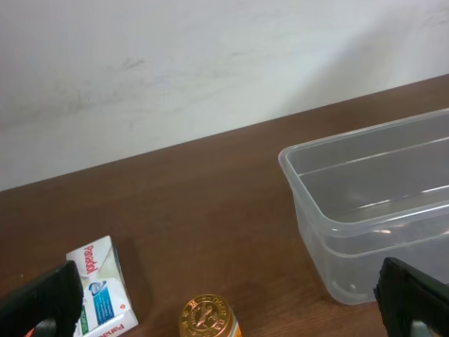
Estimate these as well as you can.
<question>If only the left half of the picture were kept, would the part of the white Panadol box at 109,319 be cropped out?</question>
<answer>no</answer>
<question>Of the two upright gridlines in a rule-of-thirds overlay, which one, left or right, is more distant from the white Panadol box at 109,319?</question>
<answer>right</answer>
